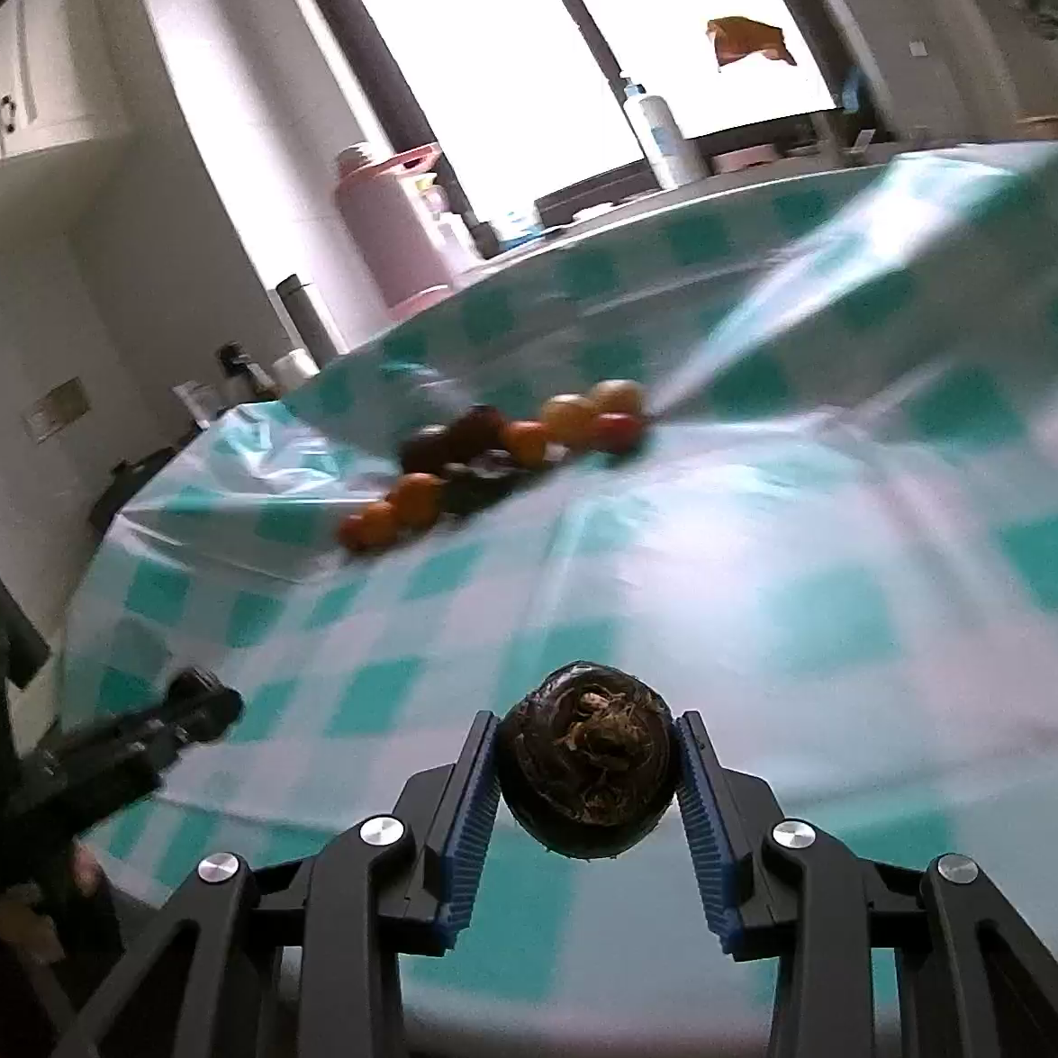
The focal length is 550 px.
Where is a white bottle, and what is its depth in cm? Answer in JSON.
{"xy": [657, 131], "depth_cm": 80.7}
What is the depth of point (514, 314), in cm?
50.6
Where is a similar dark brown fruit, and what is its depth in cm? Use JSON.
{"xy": [590, 770], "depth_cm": 9.6}
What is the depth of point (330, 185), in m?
0.918
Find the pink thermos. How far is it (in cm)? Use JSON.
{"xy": [392, 230], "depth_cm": 66.3}
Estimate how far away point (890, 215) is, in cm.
30.6
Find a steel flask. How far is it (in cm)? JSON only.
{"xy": [302, 315], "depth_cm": 73.7}
